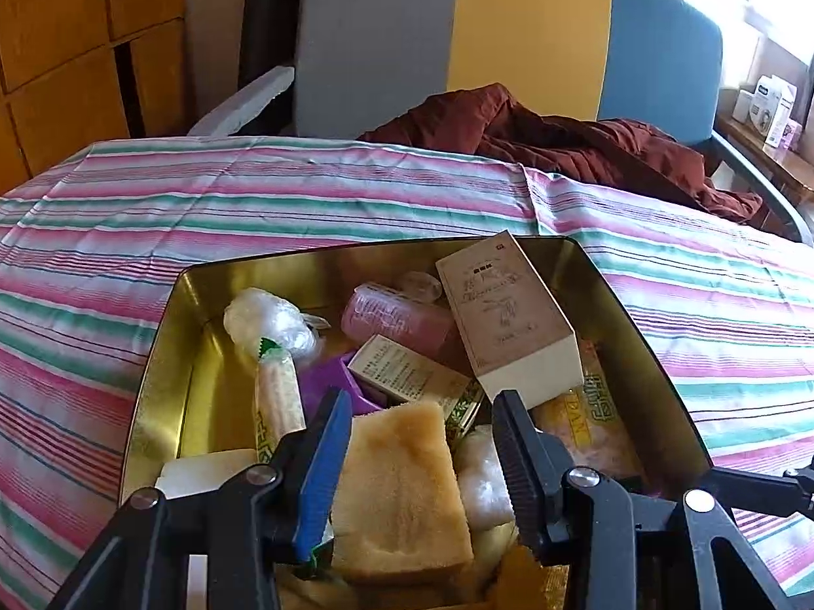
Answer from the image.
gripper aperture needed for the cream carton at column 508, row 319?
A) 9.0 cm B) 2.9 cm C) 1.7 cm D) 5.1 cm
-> D
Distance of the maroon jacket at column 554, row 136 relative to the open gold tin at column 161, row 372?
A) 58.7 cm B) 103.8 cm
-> A
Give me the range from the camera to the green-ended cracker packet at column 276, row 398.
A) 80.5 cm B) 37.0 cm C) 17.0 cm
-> C
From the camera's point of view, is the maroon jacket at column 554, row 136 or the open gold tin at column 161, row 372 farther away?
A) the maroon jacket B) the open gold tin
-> A
